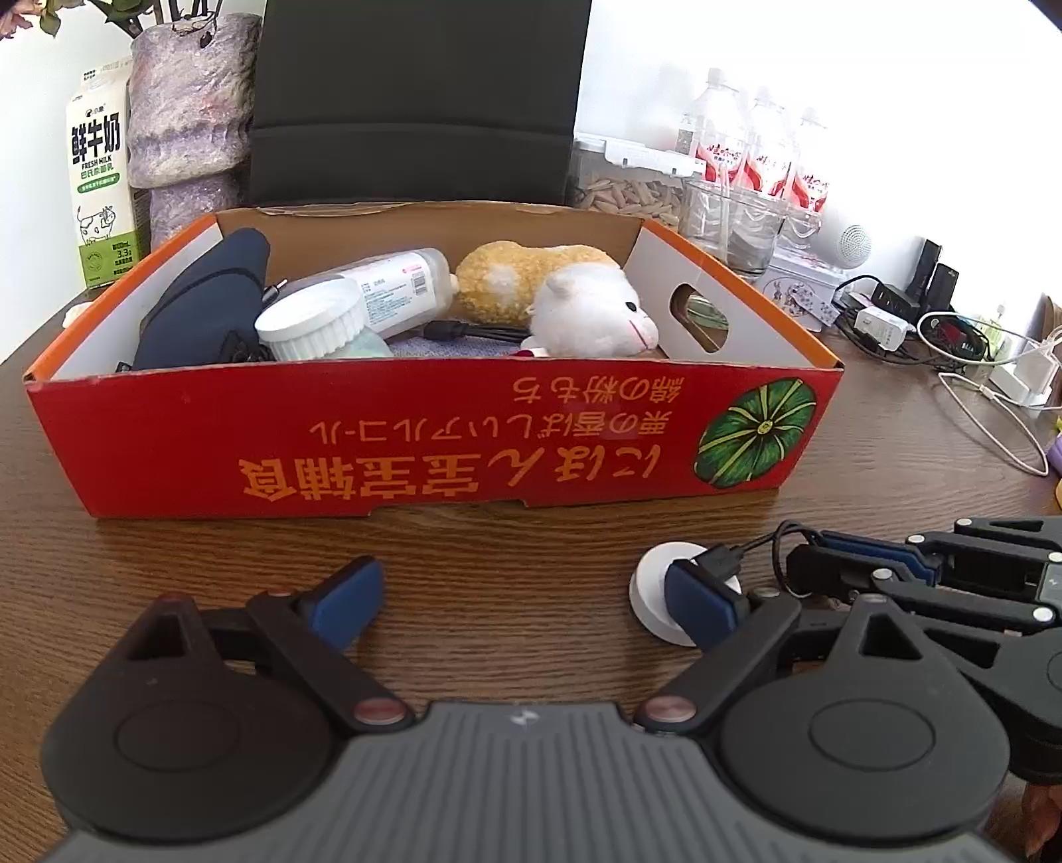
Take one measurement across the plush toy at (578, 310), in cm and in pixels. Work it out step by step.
Actual size: about 5.5 cm
Edges: (530, 310), (642, 310)
Size in the image = 642 - 530 = 112 px
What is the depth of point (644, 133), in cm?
42.6
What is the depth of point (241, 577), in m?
0.150
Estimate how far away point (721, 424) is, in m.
0.181
